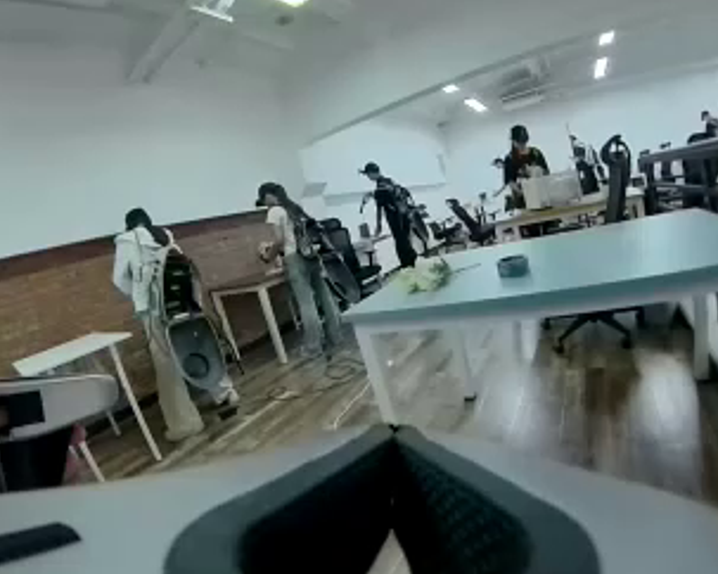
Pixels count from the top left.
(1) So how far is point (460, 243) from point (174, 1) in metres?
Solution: 5.57m
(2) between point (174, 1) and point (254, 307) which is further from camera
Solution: point (254, 307)
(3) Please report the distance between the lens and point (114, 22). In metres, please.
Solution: 2.34m
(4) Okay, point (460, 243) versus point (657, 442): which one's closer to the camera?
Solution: point (657, 442)
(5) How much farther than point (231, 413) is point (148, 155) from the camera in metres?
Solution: 0.56m
